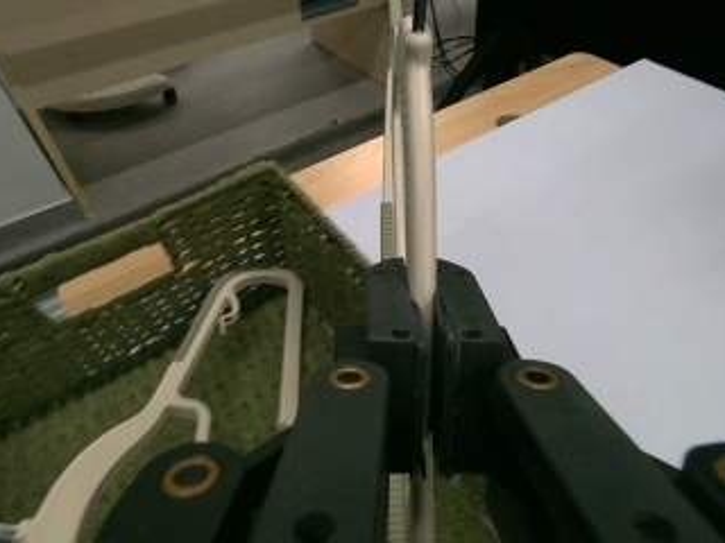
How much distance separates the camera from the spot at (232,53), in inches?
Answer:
83.4 in
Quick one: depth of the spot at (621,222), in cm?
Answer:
47.4 cm
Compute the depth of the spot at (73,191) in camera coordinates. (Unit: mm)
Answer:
1354 mm
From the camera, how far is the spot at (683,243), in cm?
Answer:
45.4 cm
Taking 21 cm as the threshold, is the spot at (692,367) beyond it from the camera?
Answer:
yes
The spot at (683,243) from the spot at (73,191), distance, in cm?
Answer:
143.1 cm
